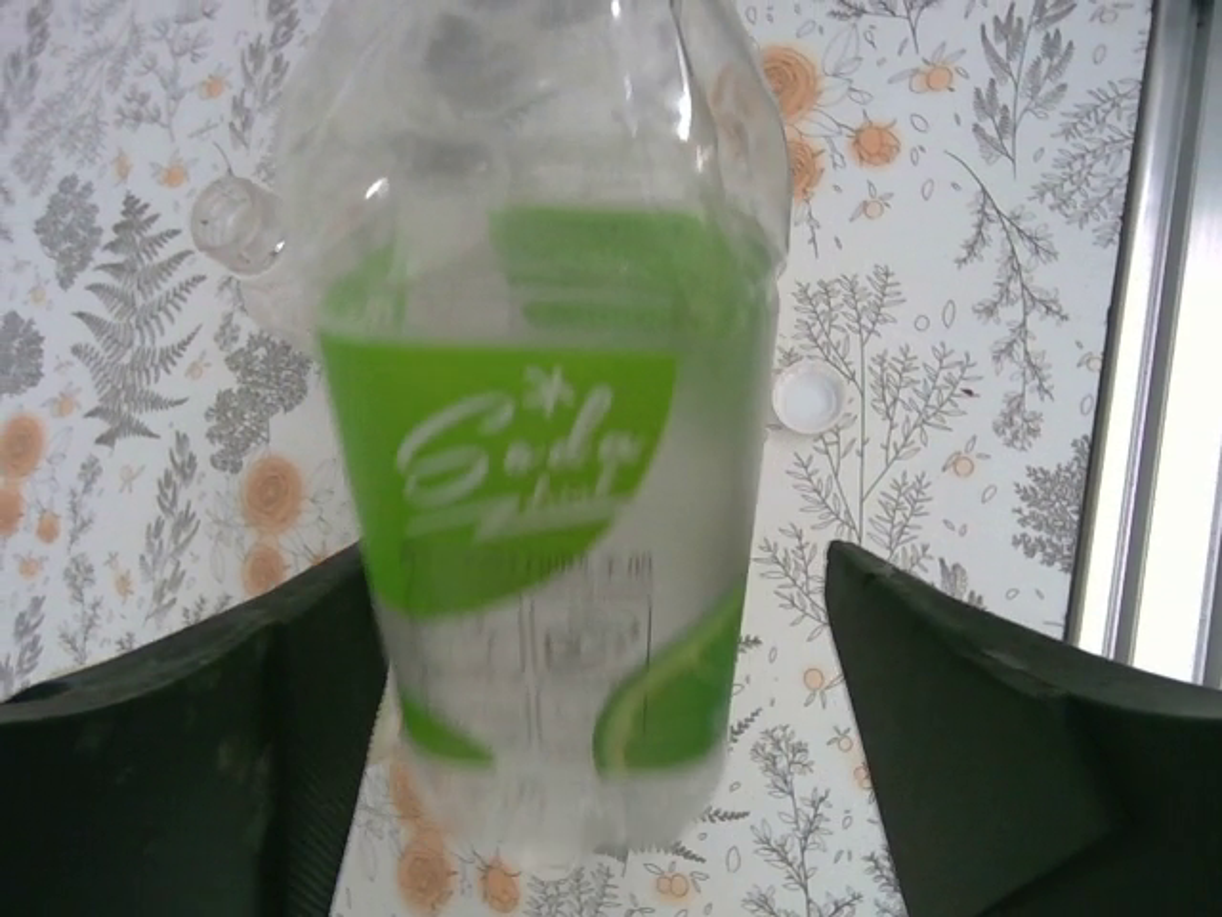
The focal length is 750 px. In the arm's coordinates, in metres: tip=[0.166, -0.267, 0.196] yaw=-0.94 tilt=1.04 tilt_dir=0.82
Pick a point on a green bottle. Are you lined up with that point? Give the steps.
Green bottle: at (545, 497)
Where the gripper would land, going straight down: (610, 554)
Error right in the picture ≈ 0.007 m (measured in the arm's xy plane; from this camera angle, the point appears left of the landing spot)
Error up in the picture ≈ 0.007 m
Picture right, in the arm's axes = (cos(yaw), sin(yaw)) = (cos(-0.94), sin(-0.94)) = (0.590, -0.808)
Picture up, in the arm's axes = (-sin(yaw), cos(yaw)) = (0.808, 0.590)
Move = error right × picture right + error up × picture up = 0.007 × (0.590, -0.808) + 0.007 × (0.808, 0.590) = (0.010, -0.002) m
Goal = tip + move = (0.166, -0.267) + (0.010, -0.002) = (0.176, -0.269) m
Length of the move = √(0.010² + (-0.002)²) = 0.010 m
Lined up (within 0.02 m)? 0.010 < 0.02, so yes
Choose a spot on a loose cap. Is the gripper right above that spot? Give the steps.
Loose cap: at (812, 396)
Where the gripper would land, going straight down: (610, 554)
Error right in the picture ≈ 0.032 m
Error up in the picture ≈ 0.071 m
Picture right, in the arm's axes = (cos(yaw), sin(yaw)) = (cos(-0.94), sin(-0.94)) = (0.590, -0.808)
Picture up, in the arm's axes = (-sin(yaw), cos(yaw)) = (0.808, 0.590)
Move = error right × picture right + error up × picture up = 0.032 × (0.590, -0.808) + 0.071 × (0.808, 0.590) = (0.076, 0.016) m
Goal = tip + move = (0.166, -0.267) + (0.076, 0.016) = (0.242, -0.251) m
Length of the move = √(0.076² + 0.016²) = 0.078 m
Lined up (within 0.02 m)? 0.078 ≥ 0.02, so no
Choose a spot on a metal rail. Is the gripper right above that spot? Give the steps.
Metal rail: at (1146, 325)
Where the gripper would land, going straight down: (610, 554)
Error right in the picture ≈ 0.160 m
Error up in the picture ≈ 0.091 m
Picture right, in the arm's axes = (cos(yaw), sin(yaw)) = (cos(-0.94), sin(-0.94)) = (0.590, -0.808)
Picture up, in the arm's axes = (-sin(yaw), cos(yaw)) = (0.808, 0.590)
Move = error right × picture right + error up × picture up = 0.160 × (0.590, -0.808) + 0.091 × (0.808, 0.590) = (0.168, -0.076) m
Goal = tip + move = (0.166, -0.267) + (0.168, -0.076) = (0.334, -0.343) m
Length of the move = √(0.168² + (-0.076)²) = 0.184 m
Lined up (within 0.02 m)? 0.184 ≥ 0.02, so no
